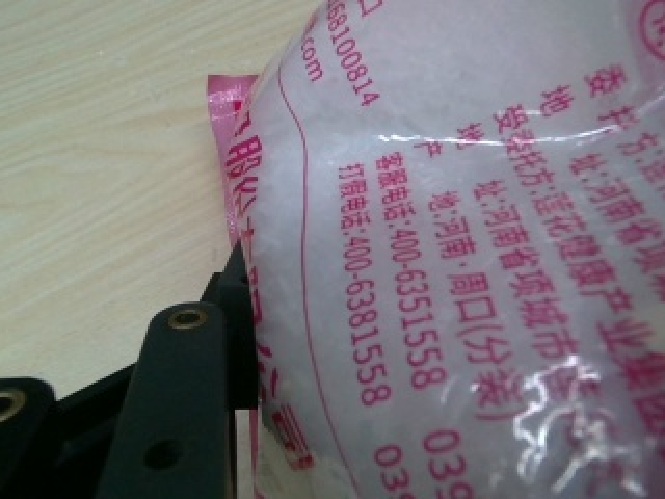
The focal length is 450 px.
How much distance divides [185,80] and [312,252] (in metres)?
0.135

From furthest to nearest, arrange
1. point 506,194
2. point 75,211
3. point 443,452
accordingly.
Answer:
point 75,211 > point 506,194 > point 443,452

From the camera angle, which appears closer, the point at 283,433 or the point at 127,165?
the point at 283,433

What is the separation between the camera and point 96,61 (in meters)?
0.193

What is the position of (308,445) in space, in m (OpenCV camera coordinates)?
(-0.004, 0.029, 0.067)

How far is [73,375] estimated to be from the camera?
123 mm

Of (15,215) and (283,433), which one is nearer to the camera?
(283,433)

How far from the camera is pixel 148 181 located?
6.13 inches

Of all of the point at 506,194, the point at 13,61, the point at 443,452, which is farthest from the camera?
the point at 13,61

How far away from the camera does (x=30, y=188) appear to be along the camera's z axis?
158 mm

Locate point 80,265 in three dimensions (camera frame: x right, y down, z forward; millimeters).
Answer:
(-79, 5, 141)

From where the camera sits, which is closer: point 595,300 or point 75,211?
point 595,300

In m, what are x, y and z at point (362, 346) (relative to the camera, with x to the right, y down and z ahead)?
(0.004, 0.014, 0.067)

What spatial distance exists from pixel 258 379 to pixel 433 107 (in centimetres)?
6.0

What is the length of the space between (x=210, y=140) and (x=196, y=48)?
0.055m

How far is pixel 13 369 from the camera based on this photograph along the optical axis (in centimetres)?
12.5

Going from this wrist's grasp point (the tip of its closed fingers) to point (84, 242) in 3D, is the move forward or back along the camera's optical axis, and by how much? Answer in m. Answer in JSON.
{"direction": "forward", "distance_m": 0.031}

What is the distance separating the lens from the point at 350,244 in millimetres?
78

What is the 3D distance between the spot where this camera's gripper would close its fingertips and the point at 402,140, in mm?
39

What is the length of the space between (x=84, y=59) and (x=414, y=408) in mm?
207

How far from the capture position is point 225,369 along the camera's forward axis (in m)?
0.066

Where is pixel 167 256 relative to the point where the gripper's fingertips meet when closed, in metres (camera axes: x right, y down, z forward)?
(-0.061, -0.005, 0.026)

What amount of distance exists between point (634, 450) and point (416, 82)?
69 mm

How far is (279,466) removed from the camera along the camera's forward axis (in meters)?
0.074

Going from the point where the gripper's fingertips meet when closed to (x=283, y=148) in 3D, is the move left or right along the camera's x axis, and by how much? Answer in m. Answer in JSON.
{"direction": "left", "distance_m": 0.020}

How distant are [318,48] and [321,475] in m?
0.081

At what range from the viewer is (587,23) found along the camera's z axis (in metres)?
0.080
